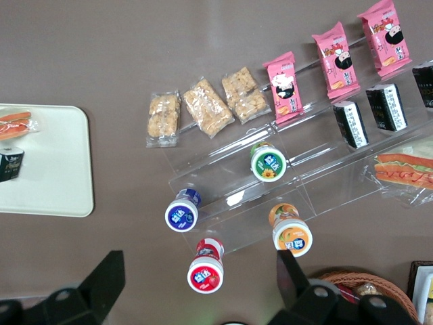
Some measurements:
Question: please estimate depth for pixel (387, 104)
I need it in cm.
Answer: ~41.0 cm.

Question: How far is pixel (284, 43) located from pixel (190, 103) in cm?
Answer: ~22.7 cm.

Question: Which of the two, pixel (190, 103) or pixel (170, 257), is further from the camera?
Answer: Pixel (170, 257).

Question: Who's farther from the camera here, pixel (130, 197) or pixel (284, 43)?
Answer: Pixel (130, 197).

